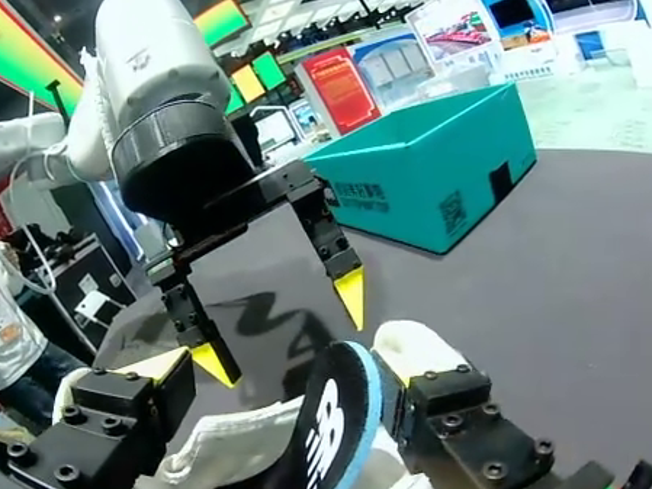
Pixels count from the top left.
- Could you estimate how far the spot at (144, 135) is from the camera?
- approximately 12 cm
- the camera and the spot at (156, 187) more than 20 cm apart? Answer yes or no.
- no
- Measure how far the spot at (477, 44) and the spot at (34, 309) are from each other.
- approximately 765 cm
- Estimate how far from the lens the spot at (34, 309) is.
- approximately 125 cm
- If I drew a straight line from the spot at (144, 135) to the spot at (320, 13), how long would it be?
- approximately 902 cm
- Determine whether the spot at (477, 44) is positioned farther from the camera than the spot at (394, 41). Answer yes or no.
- no
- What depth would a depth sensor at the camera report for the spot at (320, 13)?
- approximately 667 cm
